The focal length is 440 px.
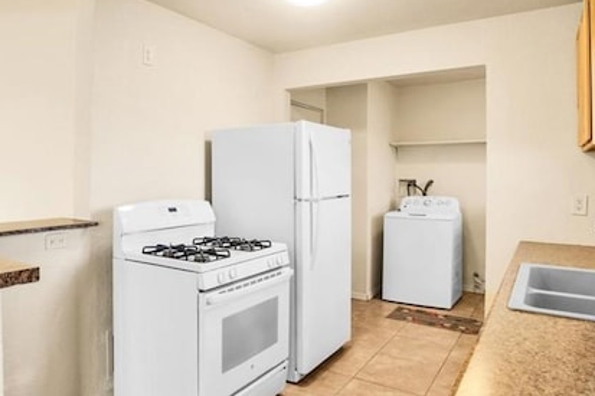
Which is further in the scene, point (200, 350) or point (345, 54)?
point (345, 54)

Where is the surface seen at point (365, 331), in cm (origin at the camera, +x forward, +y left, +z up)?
(365, -52, -106)

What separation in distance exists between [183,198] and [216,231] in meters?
0.33

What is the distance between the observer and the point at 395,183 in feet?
17.1

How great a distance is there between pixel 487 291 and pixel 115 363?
2.37 m

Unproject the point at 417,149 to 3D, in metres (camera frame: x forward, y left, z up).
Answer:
(5.17, -1.34, 0.57)

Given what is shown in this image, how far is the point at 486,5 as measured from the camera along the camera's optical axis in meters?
2.79

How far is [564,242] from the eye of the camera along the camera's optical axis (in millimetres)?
2932

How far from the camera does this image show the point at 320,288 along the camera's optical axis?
2883 millimetres

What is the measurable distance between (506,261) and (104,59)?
2797 mm

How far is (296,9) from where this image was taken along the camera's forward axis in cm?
278

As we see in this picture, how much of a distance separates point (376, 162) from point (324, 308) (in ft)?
7.16

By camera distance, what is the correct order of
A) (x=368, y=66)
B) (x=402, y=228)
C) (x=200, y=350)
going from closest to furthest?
1. (x=200, y=350)
2. (x=368, y=66)
3. (x=402, y=228)

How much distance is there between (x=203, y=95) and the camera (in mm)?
3064

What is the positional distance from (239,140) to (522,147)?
1.82 meters

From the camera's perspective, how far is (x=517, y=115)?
2984 mm

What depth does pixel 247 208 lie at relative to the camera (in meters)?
2.91

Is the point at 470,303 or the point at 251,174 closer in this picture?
the point at 251,174

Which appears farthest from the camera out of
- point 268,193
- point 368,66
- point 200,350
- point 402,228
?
point 402,228

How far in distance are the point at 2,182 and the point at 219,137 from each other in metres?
1.68

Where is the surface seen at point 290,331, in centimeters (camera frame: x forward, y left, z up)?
(275, 5, -82)

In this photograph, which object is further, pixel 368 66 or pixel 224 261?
pixel 368 66

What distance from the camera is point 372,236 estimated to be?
4608mm
